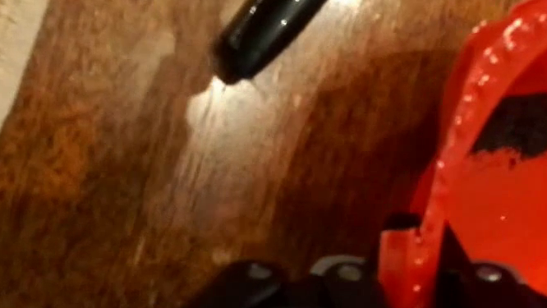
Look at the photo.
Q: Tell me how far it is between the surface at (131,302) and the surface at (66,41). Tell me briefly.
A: About 68 mm, straight-line.
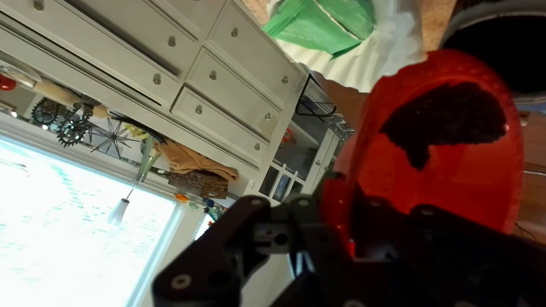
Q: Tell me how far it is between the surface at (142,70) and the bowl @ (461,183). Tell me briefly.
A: About 1528 mm, straight-line.
